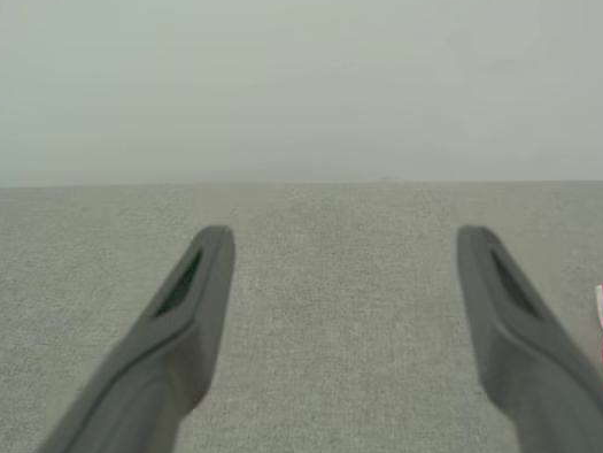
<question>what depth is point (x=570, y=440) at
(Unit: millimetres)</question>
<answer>Roughly 68 mm.</answer>
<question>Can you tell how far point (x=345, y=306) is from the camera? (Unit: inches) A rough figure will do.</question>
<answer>14 in.</answer>
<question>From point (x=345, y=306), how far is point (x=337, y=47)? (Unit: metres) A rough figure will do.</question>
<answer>Estimated: 0.38 m.</answer>
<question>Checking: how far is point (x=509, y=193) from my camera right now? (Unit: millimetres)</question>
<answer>That's 496 mm.</answer>
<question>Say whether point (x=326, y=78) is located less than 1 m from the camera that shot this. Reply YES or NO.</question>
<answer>YES</answer>
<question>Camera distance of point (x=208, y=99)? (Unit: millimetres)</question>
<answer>Point (x=208, y=99) sits about 699 mm away.</answer>
